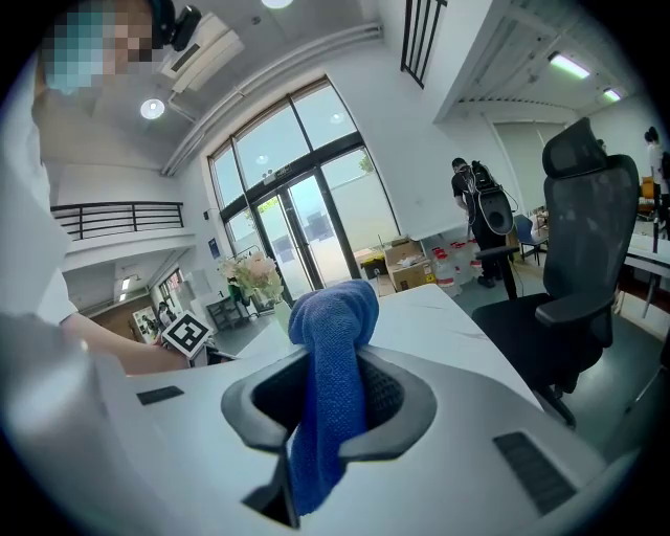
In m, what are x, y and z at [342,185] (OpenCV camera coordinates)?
(0.186, -1.430, 2.658)

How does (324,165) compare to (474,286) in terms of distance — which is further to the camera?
(324,165)

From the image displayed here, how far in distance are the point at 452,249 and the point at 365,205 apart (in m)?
1.550

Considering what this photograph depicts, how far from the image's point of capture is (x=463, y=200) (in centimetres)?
143.9

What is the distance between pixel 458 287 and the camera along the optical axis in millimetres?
1545

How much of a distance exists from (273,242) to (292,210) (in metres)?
0.770

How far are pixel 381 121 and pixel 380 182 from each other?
1.036 metres

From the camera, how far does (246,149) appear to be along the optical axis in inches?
114.38

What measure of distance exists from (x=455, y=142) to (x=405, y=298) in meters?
2.921

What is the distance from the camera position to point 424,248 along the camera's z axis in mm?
1808

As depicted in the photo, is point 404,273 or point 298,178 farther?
point 298,178

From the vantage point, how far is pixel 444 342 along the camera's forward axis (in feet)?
0.825

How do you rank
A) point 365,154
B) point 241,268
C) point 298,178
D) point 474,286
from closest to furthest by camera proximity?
point 241,268 < point 474,286 < point 365,154 < point 298,178

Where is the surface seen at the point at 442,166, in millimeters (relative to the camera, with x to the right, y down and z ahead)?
(1665, -1495, 1884)

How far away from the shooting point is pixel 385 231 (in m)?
2.596

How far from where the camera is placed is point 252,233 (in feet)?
10.592

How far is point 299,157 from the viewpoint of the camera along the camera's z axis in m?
2.644
